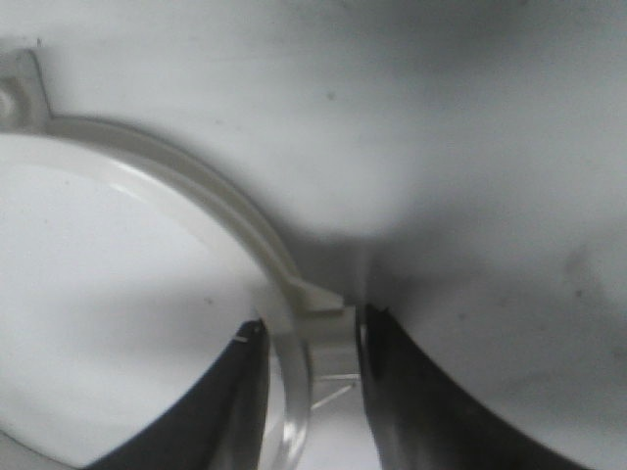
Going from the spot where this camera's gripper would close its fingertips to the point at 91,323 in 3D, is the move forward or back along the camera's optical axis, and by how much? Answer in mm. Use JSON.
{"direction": "forward", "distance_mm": 18}

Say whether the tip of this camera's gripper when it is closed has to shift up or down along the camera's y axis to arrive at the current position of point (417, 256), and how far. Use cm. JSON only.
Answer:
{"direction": "up", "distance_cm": 2.4}

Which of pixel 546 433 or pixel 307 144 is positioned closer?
pixel 307 144

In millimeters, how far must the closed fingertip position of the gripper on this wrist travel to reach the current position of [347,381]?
9

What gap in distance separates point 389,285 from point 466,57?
0.182 ft

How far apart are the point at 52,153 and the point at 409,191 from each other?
0.251 ft

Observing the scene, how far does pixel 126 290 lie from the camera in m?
0.130

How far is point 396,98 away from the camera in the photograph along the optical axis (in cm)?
10.6

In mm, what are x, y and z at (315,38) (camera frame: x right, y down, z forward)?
(1, -39, 103)

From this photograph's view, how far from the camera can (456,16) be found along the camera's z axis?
0.099 meters

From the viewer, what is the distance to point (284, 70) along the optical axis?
10.6cm

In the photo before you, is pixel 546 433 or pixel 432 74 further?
pixel 546 433

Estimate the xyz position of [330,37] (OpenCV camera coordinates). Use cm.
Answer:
(0.4, -4.0, 10.3)

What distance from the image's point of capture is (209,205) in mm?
104

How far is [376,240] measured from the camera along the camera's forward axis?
0.117m

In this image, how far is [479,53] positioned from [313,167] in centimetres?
4.3

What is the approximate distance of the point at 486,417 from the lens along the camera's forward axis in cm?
7.3

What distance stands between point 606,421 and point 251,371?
99 mm

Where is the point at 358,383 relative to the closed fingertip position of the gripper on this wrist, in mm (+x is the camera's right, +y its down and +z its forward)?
(9, 7, 3)

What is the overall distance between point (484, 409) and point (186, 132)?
8.4 cm

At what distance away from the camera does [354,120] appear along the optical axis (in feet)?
0.355

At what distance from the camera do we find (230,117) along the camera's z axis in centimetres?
11.1

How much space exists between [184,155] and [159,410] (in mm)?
78

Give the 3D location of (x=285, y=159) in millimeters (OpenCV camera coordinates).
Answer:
(-6, -15, 113)

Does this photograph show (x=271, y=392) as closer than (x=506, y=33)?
No
